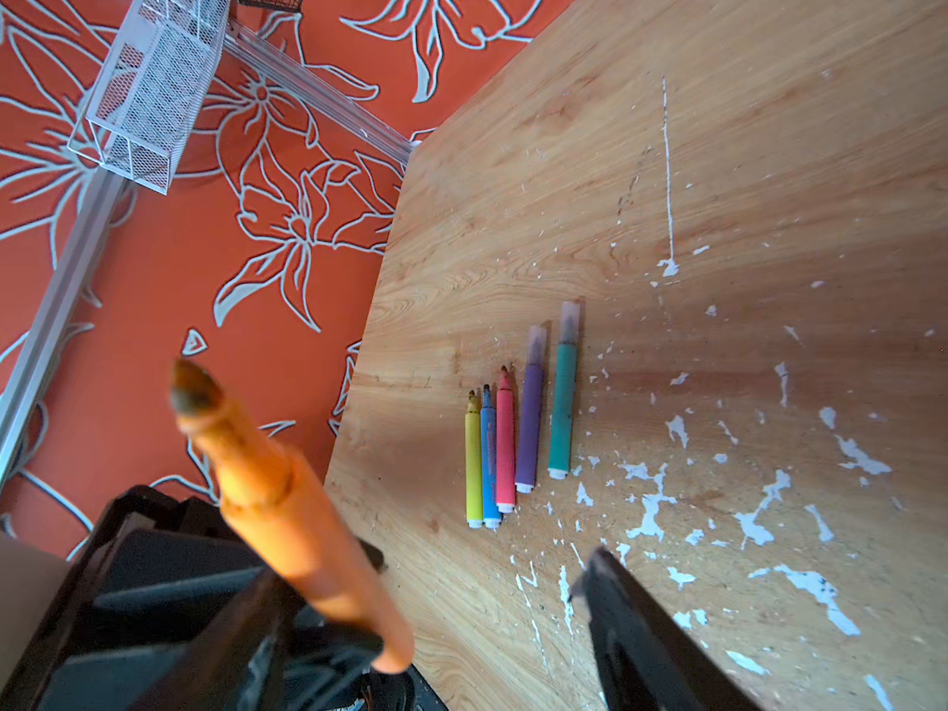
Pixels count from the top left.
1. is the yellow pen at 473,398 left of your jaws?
No.
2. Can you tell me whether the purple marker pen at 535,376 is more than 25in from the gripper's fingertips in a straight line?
No.
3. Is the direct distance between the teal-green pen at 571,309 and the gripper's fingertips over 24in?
No.
